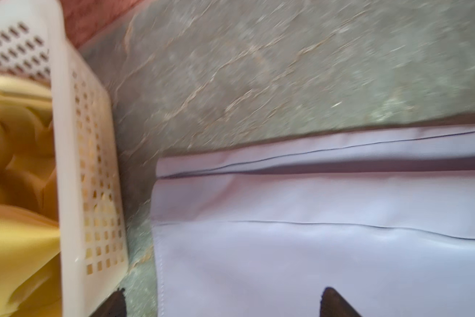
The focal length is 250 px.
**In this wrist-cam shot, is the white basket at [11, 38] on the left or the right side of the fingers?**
Horizontally, the white basket is offset from the gripper to the left.

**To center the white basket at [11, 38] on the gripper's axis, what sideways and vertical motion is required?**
The alignment correction needed for the white basket at [11, 38] in gripper coordinates is 7.5 in left and 3.2 in up.

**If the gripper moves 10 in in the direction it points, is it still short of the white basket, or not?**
No.

